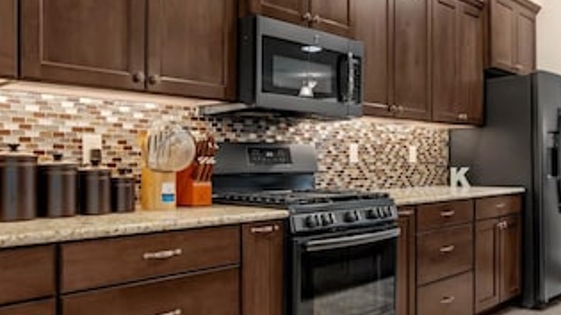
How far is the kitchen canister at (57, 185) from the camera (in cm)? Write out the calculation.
Opposite edges: (57, 161), (57, 217)
Actual size ≈ 19.9 cm
Size in the image = 217 − 161 = 56 px
Focal length ≈ 540 px
Distance = focal length × actual size ÷ size in the image = 540 × 19.9 ÷ 56 = 191.9 cm
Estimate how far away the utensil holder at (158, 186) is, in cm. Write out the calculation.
Opposite edges: (150, 168), (150, 210)
Actual size ≈ 17.8 cm
Size in the image = 210 − 168 = 42 px
Distance = focal length × actual size ÷ size in the image = 540 × 17.8 ÷ 42 = 228.9 cm
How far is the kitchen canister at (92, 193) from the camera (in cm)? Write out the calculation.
Opposite edges: (94, 166), (94, 215)
Actual size ≈ 17.9 cm
Size in the image = 215 − 166 = 49 px
Distance = focal length × actual size ÷ size in the image = 540 × 17.9 ÷ 49 = 197.3 cm
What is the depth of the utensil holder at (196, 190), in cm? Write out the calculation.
Opposite edges: (176, 190), (212, 190)
Actual size ≈ 16.3 cm
Size in the image = 212 − 176 = 36 px
Distance = focal length × actual size ÷ size in the image = 540 × 16.3 ÷ 36 = 244.5 cm
